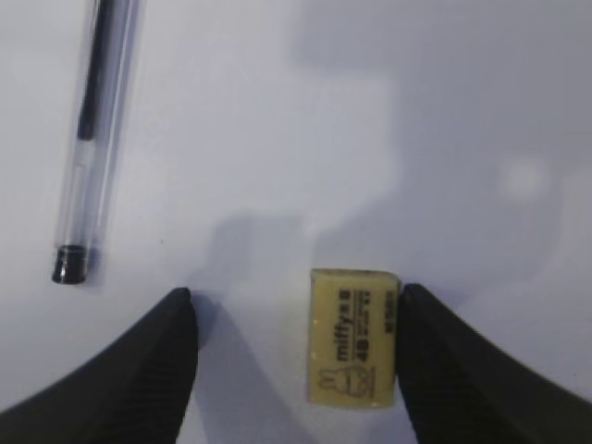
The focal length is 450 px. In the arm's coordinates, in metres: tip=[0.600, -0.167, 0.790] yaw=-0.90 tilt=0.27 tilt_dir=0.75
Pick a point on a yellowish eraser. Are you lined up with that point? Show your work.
Yellowish eraser: at (354, 302)
Going straight down, the gripper lands at: (293, 293)
Gap right in the image ~ 0.015 m
Gap up in the image ~ 0.002 m
Image right, in the arm's axes = (cos(yaw), sin(yaw)) = (cos(-0.90), sin(-0.90)) = (0.622, -0.783)
Image up, in the arm's axes = (-sin(yaw), cos(yaw)) = (0.783, 0.622)
Move = gap right * image right + gap up * image up = 0.015 * (0.622, -0.783) + 0.002 * (0.783, 0.622) = (0.011, -0.011) m
Target = tip + move = (0.600, -0.167) + (0.011, -0.011) = (0.611, -0.178) m
Length of the move = sqrt(0.011**2 + (-0.011)**2) = 0.016 m
Lined up (within 0.02 m)? 0.016 < 0.02, so yes
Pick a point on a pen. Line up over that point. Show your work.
Pen: at (87, 175)
Going straight down, the gripper lands at: (293, 293)
Gap right in the image ~ -0.056 m
Gap up in the image ~ 0.032 m
Image right, in the arm's axes = (cos(yaw), sin(yaw)) = (cos(-0.90), sin(-0.90)) = (0.622, -0.783)
Image up, in the arm's axes = (-sin(yaw), cos(yaw)) = (0.783, 0.622)
Move = gap right * image right + gap up * image up = -0.056 * (0.622, -0.783) + 0.032 * (0.783, 0.622) = (-0.010, 0.064) m
Target = tip + move = (0.600, -0.167) + (-0.010, 0.064) = (0.590, -0.103) m
Length of the move = sqrt((-0.010)**2 + 0.064**2) = 0.065 m
Lined up already (within 0.02 m)? 0.065 >= 0.02, so no
